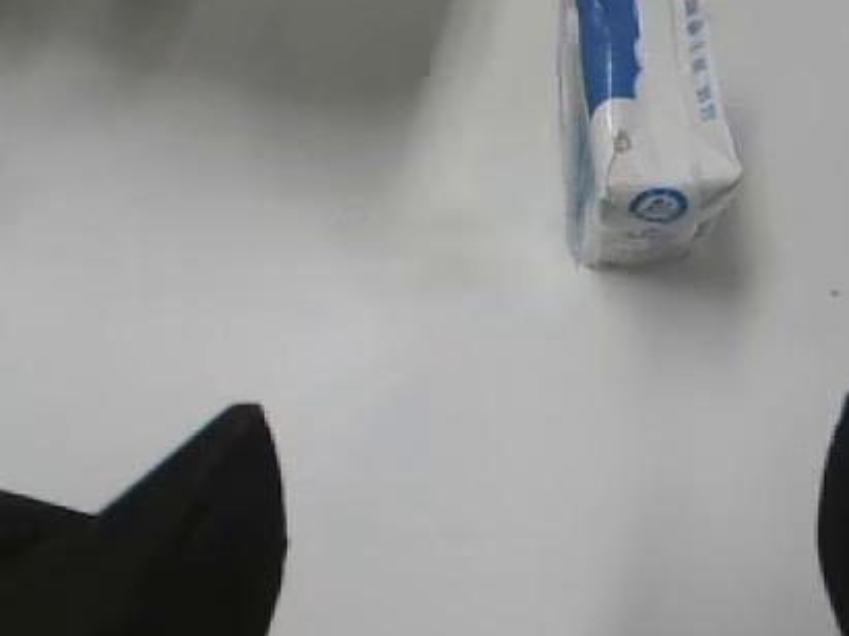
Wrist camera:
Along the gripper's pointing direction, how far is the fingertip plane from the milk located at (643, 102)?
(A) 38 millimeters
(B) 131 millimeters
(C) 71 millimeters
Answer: (B)
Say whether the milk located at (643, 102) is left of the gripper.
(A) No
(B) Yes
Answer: (A)
